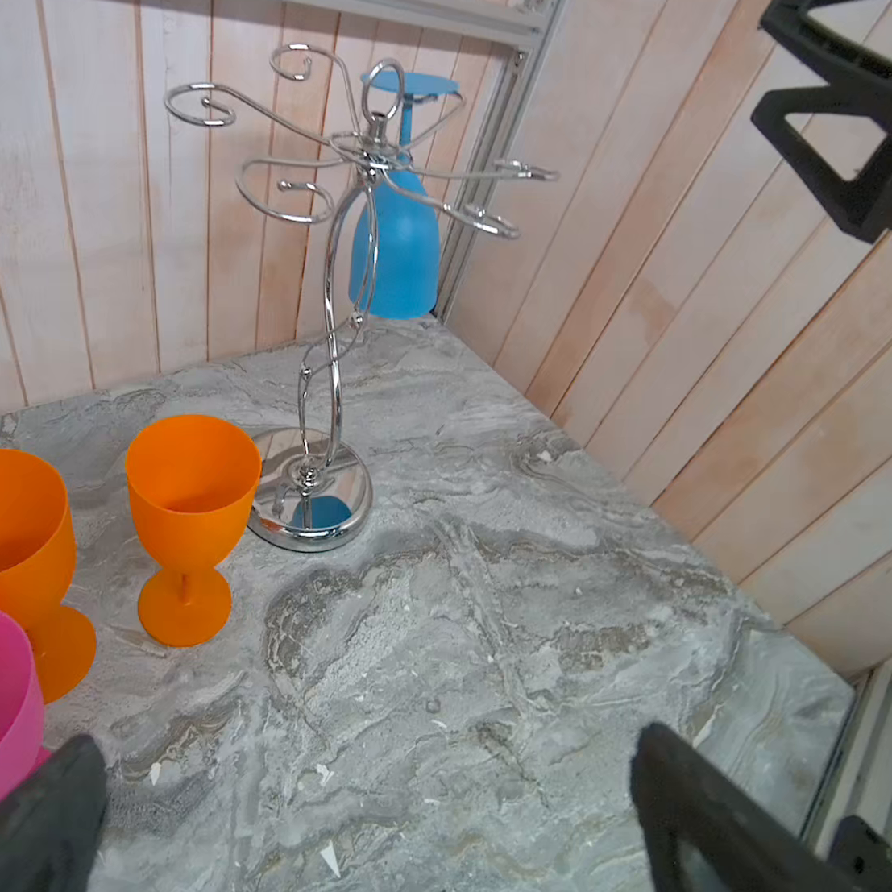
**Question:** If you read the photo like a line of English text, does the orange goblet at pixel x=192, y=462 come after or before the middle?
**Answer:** before

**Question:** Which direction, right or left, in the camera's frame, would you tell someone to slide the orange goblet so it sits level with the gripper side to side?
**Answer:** right

